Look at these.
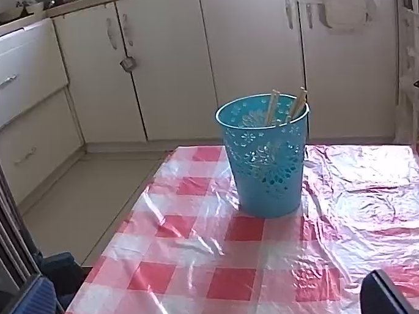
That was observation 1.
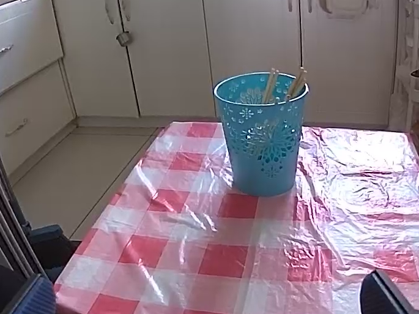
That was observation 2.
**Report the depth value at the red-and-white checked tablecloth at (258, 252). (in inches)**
~18.7 inches

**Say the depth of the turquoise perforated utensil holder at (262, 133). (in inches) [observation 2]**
~20.0 inches

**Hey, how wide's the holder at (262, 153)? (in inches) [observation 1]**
~4.5 inches

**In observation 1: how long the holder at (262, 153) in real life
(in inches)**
~7.8 inches

